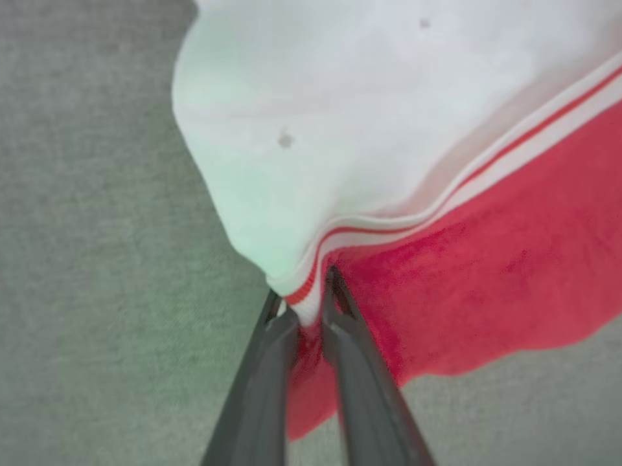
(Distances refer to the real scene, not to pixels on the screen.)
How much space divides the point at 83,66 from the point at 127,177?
0.103 ft

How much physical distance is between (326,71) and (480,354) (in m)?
0.103

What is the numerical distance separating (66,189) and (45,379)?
0.065 m

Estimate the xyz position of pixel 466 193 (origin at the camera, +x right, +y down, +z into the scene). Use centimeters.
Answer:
(4.5, -1.1, 9.1)

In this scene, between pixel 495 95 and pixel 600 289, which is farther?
pixel 600 289

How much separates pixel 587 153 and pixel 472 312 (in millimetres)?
60

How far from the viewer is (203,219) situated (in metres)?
0.093

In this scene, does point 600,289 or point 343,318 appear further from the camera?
point 600,289

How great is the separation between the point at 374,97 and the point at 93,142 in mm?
78

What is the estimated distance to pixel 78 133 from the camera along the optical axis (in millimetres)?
86

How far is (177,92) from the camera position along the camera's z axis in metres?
0.082

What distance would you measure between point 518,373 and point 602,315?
0.036 metres

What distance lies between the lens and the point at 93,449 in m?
0.113

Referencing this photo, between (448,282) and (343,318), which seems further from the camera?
(448,282)

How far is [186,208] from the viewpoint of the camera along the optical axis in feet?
0.303

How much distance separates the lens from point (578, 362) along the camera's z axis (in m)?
0.116

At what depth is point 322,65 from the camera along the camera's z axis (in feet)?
0.257

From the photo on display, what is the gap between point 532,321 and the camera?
0.107 m

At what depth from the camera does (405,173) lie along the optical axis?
0.288 ft

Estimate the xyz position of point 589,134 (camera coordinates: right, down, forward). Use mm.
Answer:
(83, -30, 91)

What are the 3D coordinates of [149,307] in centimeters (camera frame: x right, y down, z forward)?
(-5.0, 2.3, 9.9)
